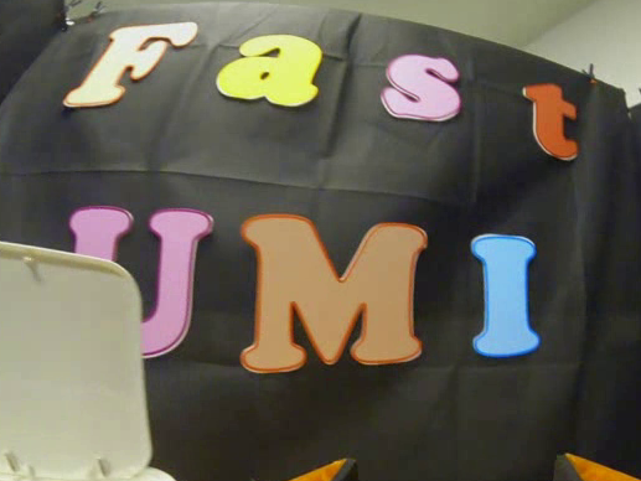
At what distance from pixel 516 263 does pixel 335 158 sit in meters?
0.431

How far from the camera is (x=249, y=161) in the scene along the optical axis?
28.29 inches

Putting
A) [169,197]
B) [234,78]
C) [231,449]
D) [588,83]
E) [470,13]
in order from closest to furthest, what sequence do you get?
[231,449] < [169,197] < [234,78] < [588,83] < [470,13]

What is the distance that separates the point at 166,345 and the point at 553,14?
7.081 feet

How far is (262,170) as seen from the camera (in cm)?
71.6

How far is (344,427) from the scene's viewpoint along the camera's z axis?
61.9 centimetres

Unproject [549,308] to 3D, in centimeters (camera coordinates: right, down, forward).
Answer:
(47.0, 15.8, 70.0)

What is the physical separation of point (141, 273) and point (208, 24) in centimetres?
67.9

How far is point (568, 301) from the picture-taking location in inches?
27.59

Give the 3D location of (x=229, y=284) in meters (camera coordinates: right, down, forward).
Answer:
(-0.156, 0.079, 0.652)

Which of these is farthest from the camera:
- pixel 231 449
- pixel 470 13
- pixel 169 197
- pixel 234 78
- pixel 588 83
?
pixel 470 13

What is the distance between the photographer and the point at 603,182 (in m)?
0.764

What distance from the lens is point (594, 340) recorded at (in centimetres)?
68.2

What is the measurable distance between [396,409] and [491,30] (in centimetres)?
204.4

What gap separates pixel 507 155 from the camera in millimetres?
787

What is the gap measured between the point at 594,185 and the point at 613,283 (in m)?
0.281

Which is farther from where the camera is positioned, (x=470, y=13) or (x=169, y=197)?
(x=470, y=13)

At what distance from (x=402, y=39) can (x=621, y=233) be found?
2.578 ft

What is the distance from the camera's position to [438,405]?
0.638 meters

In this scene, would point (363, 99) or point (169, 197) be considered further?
point (363, 99)

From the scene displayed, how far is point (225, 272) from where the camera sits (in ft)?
2.149

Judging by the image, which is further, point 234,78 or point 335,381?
point 234,78

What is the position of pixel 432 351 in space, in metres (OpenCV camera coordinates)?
(0.195, 0.229, 0.663)
